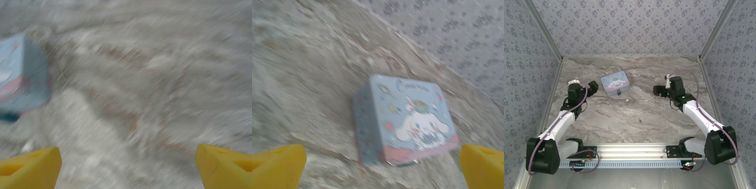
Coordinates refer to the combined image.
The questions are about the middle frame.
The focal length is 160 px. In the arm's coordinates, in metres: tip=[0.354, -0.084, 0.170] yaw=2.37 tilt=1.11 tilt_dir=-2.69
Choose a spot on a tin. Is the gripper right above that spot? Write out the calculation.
Tin: at (409, 118)
Spot straight below the gripper: (315, 172)
Gap right in the image ≈ 0.104 m
Gap up in the image ≈ 0.074 m
Image right, in the arm's axes = (cos(yaw), sin(yaw)) = (cos(2.37), sin(2.37)) = (-0.717, 0.697)
Image up, in the arm's axes = (-sin(yaw), cos(yaw)) = (-0.697, -0.717)
Move = gap right * image right + gap up * image up = 0.104 * (-0.717, 0.697) + 0.074 * (-0.697, -0.717) = (-0.126, 0.019) m
Goal = tip + move = (0.354, -0.084) + (-0.126, 0.019) = (0.228, -0.065) m
Length of the move = sqrt((-0.126)^2 + 0.019^2) = 0.127 m
Lined up (within 0.02 m)? 0.127 >= 0.02, so no
